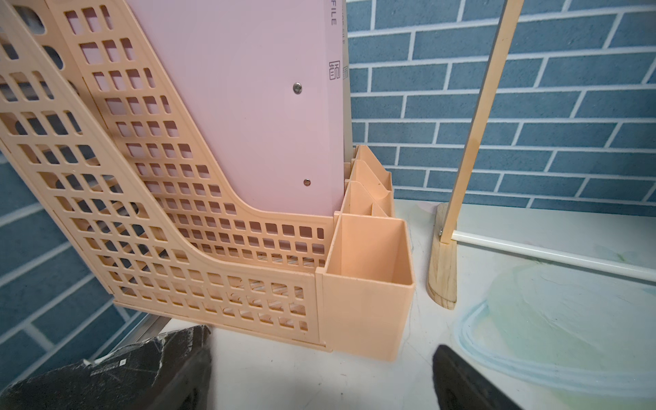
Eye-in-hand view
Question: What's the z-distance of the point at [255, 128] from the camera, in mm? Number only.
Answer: 231

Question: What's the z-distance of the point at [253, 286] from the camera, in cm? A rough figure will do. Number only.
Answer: 20

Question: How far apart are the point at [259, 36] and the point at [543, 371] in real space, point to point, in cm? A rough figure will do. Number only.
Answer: 36

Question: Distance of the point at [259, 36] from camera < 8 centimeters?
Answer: No.

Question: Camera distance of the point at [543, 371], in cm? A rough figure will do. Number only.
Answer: 20

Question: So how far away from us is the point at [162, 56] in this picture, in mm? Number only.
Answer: 206

